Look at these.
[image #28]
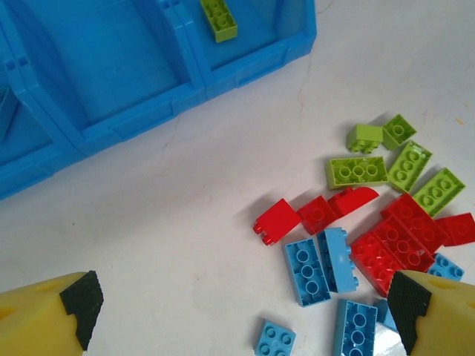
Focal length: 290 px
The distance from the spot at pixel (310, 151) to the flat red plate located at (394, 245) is 14.0 centimeters.
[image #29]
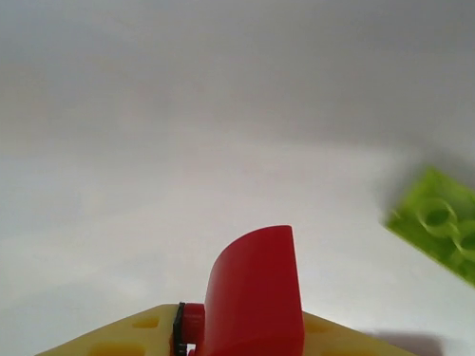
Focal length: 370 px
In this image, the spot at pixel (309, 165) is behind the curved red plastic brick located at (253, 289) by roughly 12.2 centimeters.
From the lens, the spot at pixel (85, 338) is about 7.1 centimeters away.
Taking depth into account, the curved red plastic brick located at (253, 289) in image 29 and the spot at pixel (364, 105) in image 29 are 13.7 centimeters apart.
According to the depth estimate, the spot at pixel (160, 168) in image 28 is 35.2 centimeters from the camera.
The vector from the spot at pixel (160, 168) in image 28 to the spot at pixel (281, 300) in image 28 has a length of 20.3 centimeters.
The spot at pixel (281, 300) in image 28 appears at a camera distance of 31.0 centimeters.
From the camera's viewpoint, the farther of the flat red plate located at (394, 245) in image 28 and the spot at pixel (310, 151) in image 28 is the spot at pixel (310, 151) in image 28.
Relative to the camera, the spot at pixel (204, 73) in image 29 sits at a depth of 21.5 centimeters.
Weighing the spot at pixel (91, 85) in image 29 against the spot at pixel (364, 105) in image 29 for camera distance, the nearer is the spot at pixel (364, 105) in image 29.
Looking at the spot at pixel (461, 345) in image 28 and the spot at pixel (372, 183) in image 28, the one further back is the spot at pixel (372, 183) in image 28.
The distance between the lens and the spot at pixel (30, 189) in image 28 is 34.0 centimeters.
